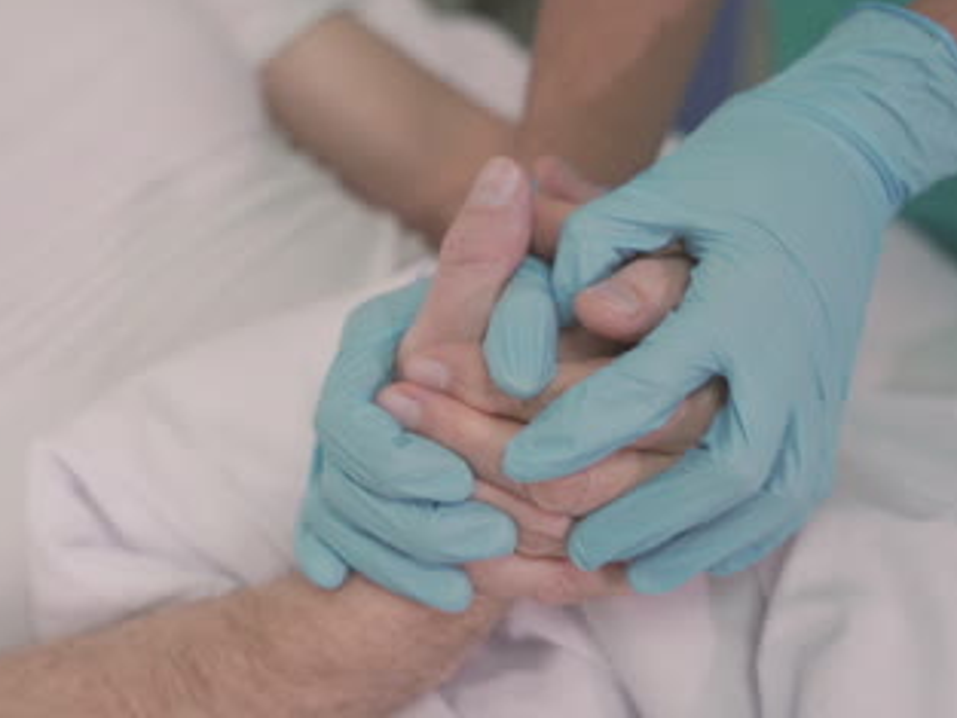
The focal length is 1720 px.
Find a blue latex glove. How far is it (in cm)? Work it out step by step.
Location: (756, 288)
Edges: (603, 563), (909, 13)
Span in pixels = √((909 − 603)² + (563 − 13)²) = 629 px
Physical span ≈ 20.0 cm
Depth = focal length × physical span ÷ span in pixels = 1720 × 20.0 ÷ 629 = 54.7 cm
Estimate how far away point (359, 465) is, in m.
0.548
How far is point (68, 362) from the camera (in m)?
0.693
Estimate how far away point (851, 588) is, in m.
0.561
